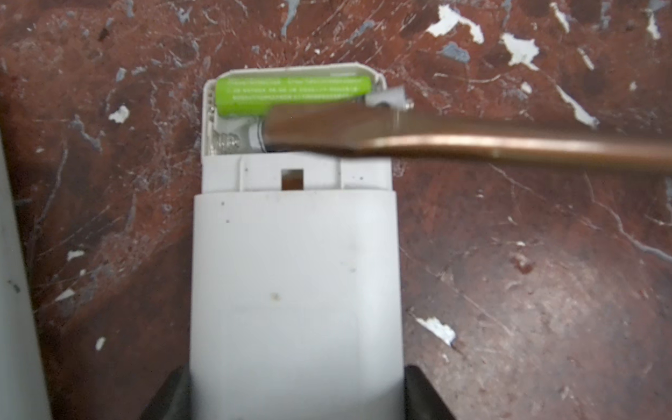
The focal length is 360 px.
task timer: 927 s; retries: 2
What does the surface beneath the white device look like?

It is a mottled reddish-brown, with pale chipped patches and scratches.

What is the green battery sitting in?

The white device's open battery compartment

Find the depth of the spot at x=607, y=347. (in meters)

approx. 0.110 m

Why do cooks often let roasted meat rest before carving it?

Resting helps the meat hold on to its juices when it is cut.

What's the camera's distance to the white remote control located at x=293, y=298? (in meters)

approx. 0.088 m

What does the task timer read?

927 s

Say the depth of the spot at x=29, y=215. (in meters)

approx. 0.103 m

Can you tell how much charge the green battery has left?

No, I can't tell that from the photo

